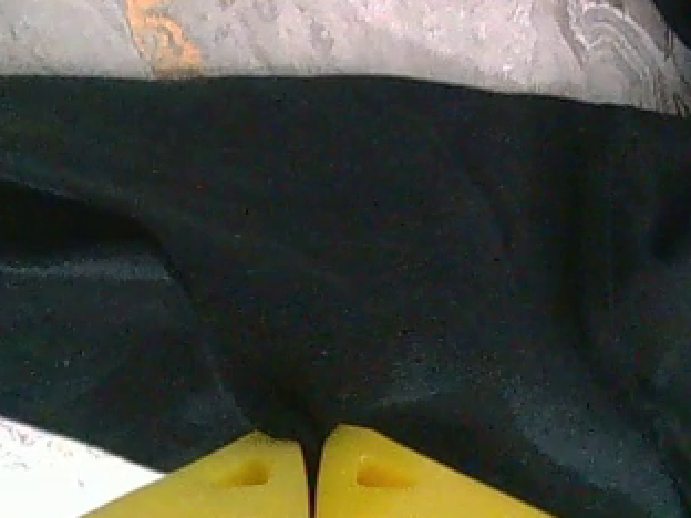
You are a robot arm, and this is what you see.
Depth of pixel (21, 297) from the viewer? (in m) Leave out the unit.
0.162
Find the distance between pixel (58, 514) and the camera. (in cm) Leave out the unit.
18.4
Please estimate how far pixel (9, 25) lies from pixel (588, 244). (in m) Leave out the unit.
0.146
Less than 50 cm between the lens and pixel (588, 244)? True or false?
true
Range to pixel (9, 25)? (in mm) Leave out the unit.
153
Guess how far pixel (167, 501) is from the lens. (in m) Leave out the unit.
0.077
